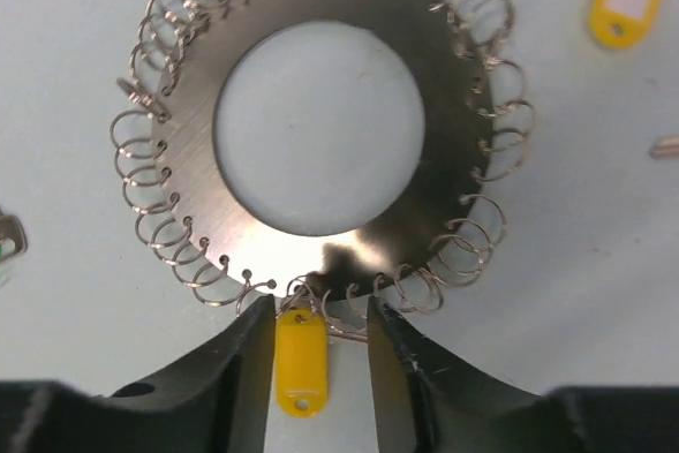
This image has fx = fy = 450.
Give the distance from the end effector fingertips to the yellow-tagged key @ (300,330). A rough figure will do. 4 cm.
